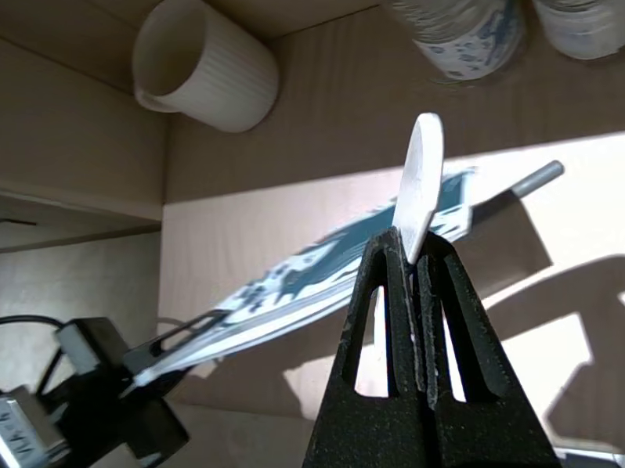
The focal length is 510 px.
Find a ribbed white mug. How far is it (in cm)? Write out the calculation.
Pixel: (231, 81)
Edge pixels: (140, 30), (263, 118)
Apparent size = √((263 - 140)² + (118 - 30)²) = 151 px
Actual size ≈ 13.6 cm
Distance from the camera = focal length × actual size / apparent size = 510 × 13.6 / 151 = 45.9 cm
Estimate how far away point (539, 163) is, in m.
0.350
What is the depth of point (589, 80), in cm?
33.8
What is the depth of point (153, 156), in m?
0.576
